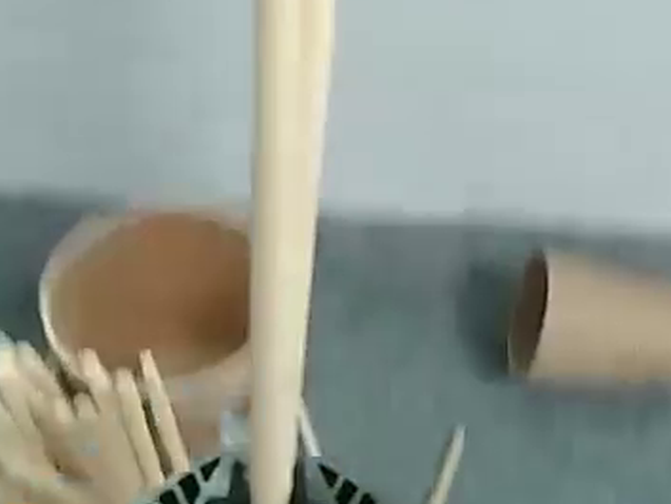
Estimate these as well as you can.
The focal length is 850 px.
The surface at x=407, y=288 and the surface at x=325, y=381 sit about 86 millimeters from each other.
The range from the camera to the surface at x=478, y=97 is 492 millimeters.
The distance separating the surface at x=633, y=440 and the surface at x=478, y=97 is roughly 206 millimeters.
Of the two, the surface at x=468, y=259 and the surface at x=633, y=440, the one nearest the camera is the surface at x=633, y=440.
Straight-line distance, the surface at x=219, y=33 to the surface at x=356, y=145: 104 millimeters.
The surface at x=219, y=33 appears at a camera distance of 487 millimeters.
The surface at x=407, y=288 appears at a camera distance of 529 millimeters.
